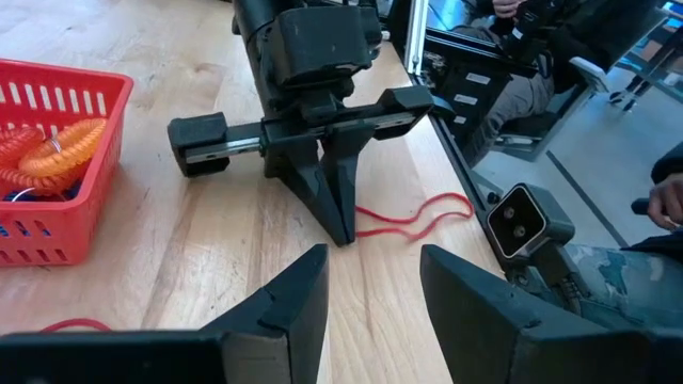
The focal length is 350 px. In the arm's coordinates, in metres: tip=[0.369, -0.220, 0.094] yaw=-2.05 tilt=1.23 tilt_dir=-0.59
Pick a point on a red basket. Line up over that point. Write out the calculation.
Red basket: at (53, 96)
Where the gripper would land: (306, 377)
Gap right in the image ≈ -0.175 m
Gap up in the image ≈ 0.123 m
Image right, in the arm's axes = (cos(yaw), sin(yaw)) = (cos(-2.05), sin(-2.05)) = (-0.461, -0.887)
Image up, in the arm's axes = (-sin(yaw), cos(yaw)) = (0.887, -0.461)
Move = gap right × image right + gap up × image up = -0.175 × (-0.461, -0.887) + 0.123 × (0.887, -0.461) = (0.190, 0.099) m
Goal = tip + move = (0.369, -0.220) + (0.190, 0.099) = (0.559, -0.121) m
Length of the move = √(0.190² + 0.099²) = 0.214 m
Lined up to begin with (within 0.02 m)? 0.214 ≥ 0.02, so no
